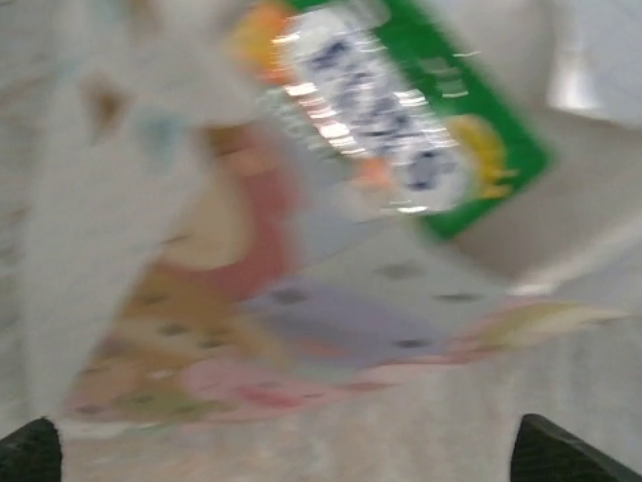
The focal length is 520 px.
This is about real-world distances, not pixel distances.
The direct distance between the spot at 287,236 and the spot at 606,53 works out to 0.768 meters.
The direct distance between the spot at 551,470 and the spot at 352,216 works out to 0.055 meters.
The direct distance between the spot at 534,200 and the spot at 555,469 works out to 0.169 meters.
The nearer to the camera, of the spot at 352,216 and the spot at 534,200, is the spot at 352,216.
